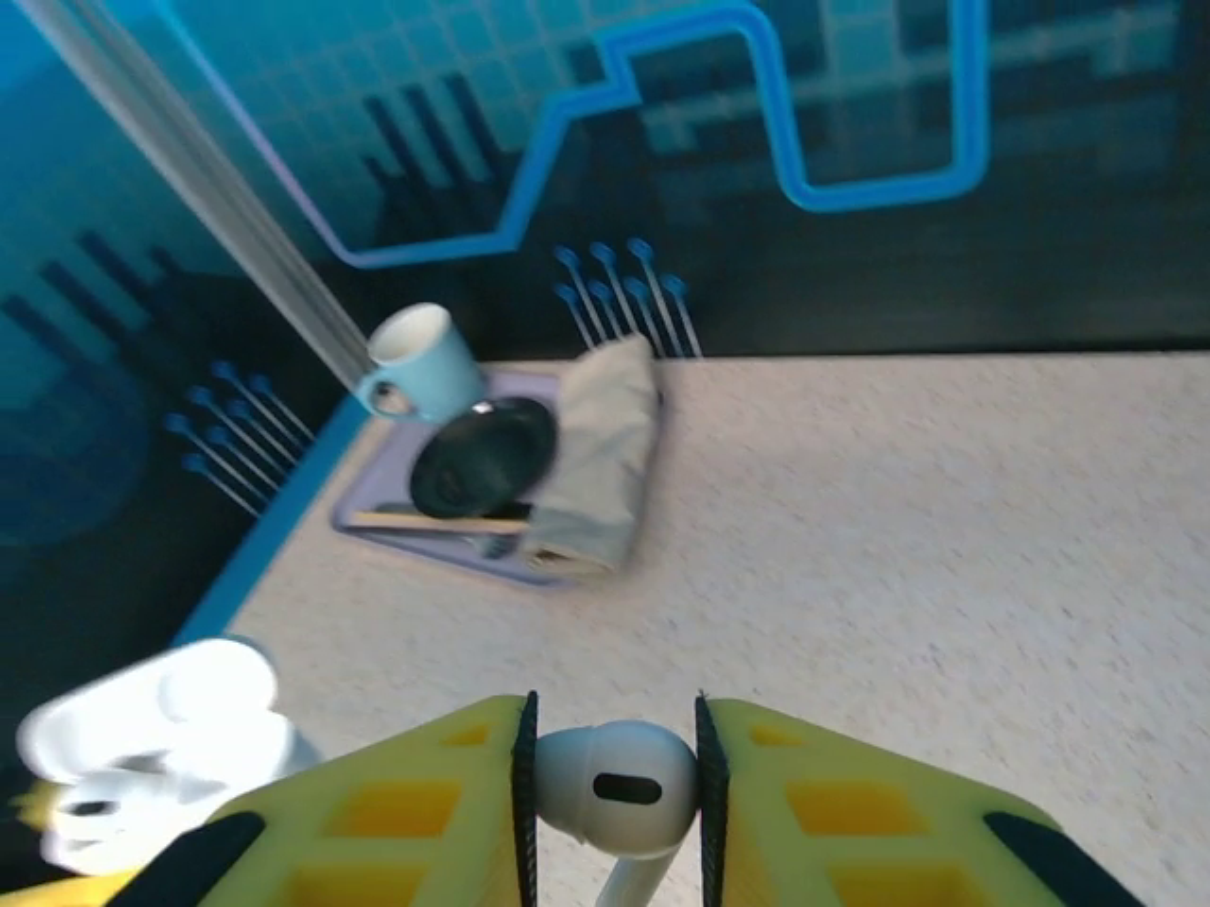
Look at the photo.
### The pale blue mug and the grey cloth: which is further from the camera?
The pale blue mug, by depth.

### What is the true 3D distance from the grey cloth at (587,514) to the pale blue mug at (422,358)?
About 23.9 cm apart.

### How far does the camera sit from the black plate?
69.9 cm or so.

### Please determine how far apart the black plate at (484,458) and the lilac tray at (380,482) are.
I'd say 12.2 cm.

